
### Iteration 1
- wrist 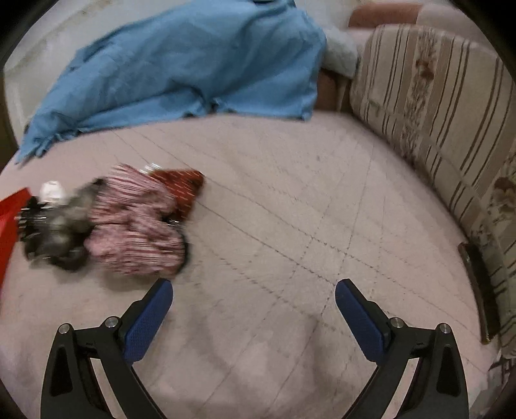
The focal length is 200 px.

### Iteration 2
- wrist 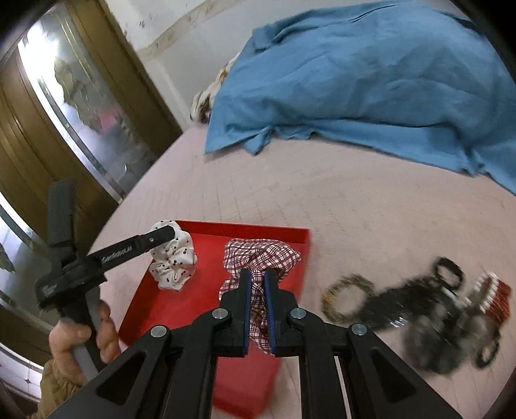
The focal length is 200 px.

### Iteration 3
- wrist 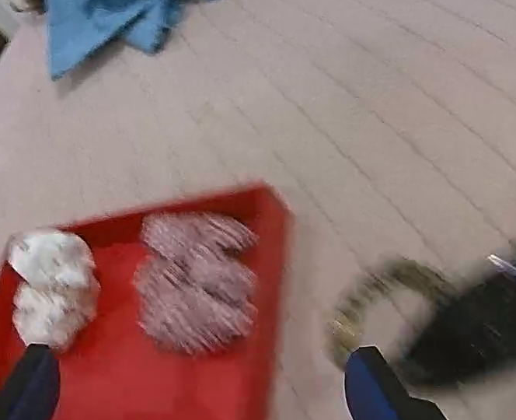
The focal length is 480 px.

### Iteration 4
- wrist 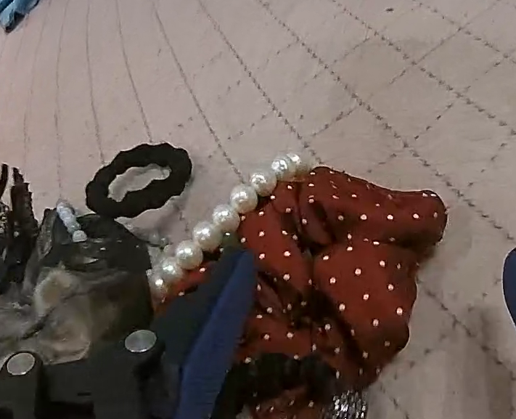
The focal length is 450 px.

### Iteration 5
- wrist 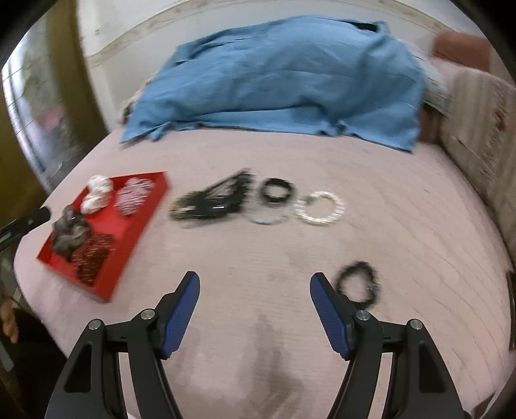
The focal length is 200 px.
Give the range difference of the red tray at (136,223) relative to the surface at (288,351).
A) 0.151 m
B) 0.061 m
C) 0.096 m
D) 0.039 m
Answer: C) 0.096 m
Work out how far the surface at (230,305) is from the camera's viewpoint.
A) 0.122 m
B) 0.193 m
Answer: B) 0.193 m
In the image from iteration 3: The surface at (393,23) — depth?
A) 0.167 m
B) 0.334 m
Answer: B) 0.334 m
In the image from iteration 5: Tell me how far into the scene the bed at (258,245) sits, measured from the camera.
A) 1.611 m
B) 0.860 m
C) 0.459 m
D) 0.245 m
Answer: D) 0.245 m
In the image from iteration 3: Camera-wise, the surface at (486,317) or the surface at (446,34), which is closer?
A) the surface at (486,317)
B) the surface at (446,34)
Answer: A) the surface at (486,317)
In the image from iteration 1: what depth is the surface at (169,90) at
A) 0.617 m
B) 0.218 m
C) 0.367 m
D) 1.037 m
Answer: C) 0.367 m
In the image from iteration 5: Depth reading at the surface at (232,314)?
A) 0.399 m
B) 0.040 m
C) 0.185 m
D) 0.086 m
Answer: C) 0.185 m
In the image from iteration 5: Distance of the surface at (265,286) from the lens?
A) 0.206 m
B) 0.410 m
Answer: A) 0.206 m
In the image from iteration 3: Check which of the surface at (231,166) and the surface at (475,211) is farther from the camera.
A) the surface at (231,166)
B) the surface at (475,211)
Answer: A) the surface at (231,166)
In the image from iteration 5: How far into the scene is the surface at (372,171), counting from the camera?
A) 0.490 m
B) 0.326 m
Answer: B) 0.326 m
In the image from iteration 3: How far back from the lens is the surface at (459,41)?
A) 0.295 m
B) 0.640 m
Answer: A) 0.295 m
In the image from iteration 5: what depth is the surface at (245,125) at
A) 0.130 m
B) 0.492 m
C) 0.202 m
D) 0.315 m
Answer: B) 0.492 m
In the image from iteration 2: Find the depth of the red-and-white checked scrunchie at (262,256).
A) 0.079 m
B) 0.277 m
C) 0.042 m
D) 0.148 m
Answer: D) 0.148 m
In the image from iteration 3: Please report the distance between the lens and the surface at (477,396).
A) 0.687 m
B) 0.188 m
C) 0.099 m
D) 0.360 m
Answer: B) 0.188 m
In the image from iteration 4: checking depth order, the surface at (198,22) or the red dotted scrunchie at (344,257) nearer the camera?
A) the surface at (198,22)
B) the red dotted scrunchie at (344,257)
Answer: B) the red dotted scrunchie at (344,257)
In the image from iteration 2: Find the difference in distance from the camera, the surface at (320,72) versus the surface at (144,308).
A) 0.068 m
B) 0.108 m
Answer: A) 0.068 m
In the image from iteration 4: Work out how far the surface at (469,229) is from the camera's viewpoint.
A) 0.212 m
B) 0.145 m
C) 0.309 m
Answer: B) 0.145 m
